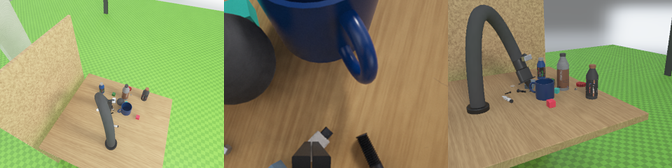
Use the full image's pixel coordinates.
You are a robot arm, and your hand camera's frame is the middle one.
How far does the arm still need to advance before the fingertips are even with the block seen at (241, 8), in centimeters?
4.6 centimeters
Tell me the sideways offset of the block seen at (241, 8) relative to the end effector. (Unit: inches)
2.4 inches left
